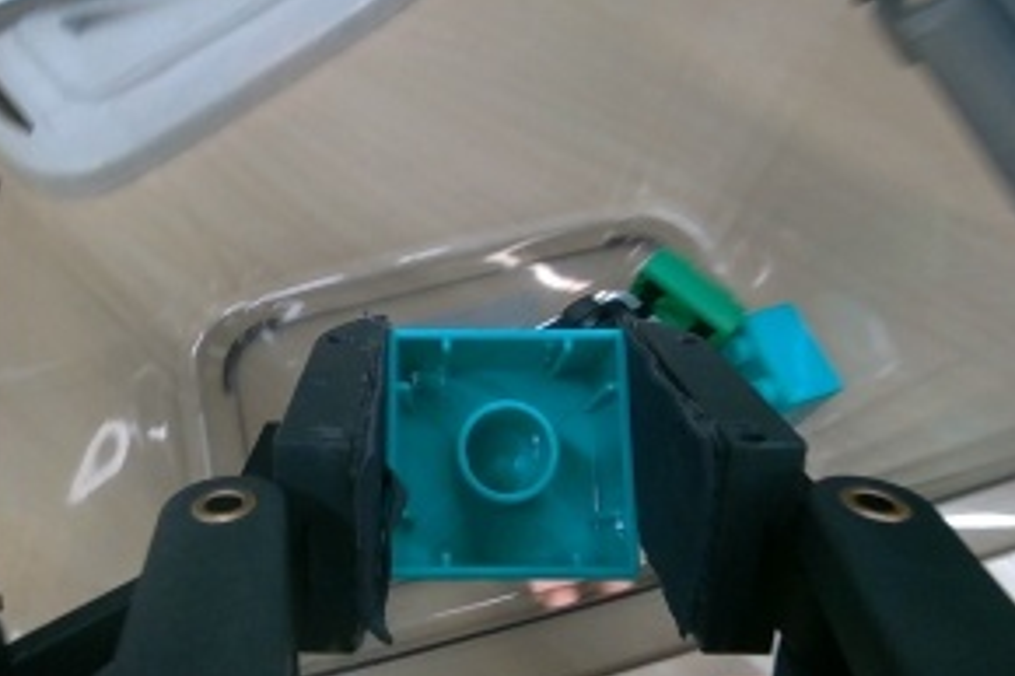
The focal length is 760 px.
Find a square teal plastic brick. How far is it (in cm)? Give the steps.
Pixel: (509, 432)
Opposite edges: (512, 330), (512, 576)
Apparent size = 576 - 330 = 246 px
True size: about 3.0 cm
Distance from the camera = focal length * true size / apparent size = 760 * 3.0 / 246 = 9.3 cm
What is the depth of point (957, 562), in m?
0.06
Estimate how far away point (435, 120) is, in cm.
31.6
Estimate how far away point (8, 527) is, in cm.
14.8
